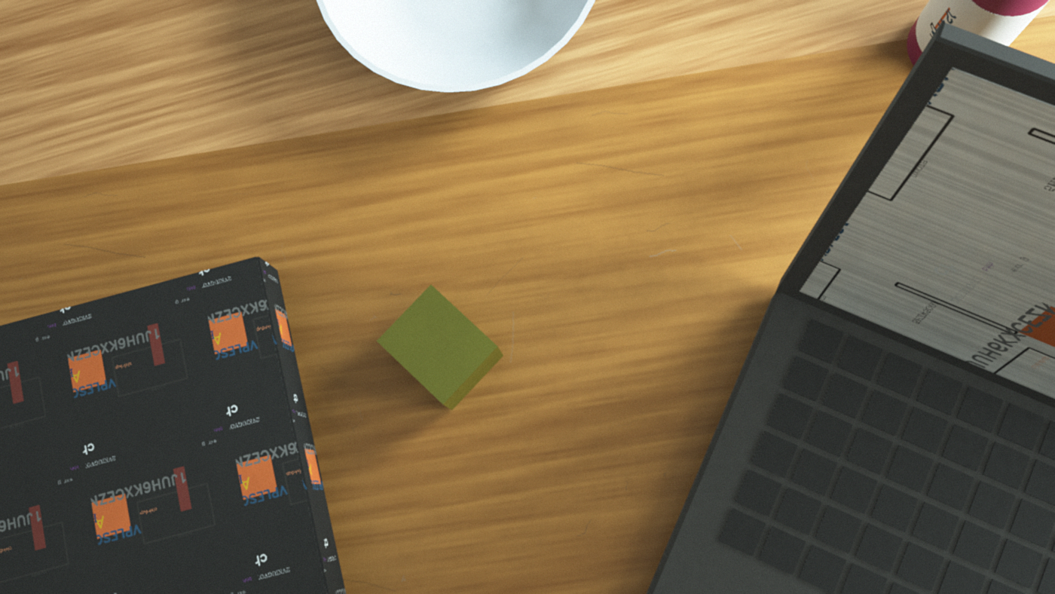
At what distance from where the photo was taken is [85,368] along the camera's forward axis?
0.469 metres

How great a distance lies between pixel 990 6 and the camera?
1.397 feet

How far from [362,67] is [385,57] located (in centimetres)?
2.6

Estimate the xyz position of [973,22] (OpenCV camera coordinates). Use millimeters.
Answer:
(196, -121, 441)

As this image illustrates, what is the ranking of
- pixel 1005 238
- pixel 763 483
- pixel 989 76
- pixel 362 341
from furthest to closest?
pixel 362 341, pixel 763 483, pixel 1005 238, pixel 989 76

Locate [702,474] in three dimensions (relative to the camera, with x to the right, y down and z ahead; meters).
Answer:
(0.080, 0.081, 0.459)

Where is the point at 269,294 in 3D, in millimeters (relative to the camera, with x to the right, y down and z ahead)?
(-122, -1, 477)

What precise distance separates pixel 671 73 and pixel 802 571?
24.9 centimetres

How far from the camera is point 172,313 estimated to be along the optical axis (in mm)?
472

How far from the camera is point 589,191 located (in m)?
0.502

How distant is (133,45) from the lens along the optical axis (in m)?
0.534

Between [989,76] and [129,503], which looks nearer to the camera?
[989,76]

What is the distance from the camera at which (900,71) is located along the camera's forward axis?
1.651ft

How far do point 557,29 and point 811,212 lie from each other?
0.154 m

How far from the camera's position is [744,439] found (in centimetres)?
46.1

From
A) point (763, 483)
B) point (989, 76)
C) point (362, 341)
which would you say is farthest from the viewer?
point (362, 341)

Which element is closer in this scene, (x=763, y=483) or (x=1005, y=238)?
(x=1005, y=238)

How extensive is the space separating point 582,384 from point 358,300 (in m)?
0.118

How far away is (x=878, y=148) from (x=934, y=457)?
6.61 inches

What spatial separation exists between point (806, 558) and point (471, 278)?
203 millimetres

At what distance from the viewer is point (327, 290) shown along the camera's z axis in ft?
1.641

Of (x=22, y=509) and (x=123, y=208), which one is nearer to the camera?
(x=22, y=509)

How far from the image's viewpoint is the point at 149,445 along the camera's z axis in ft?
1.510
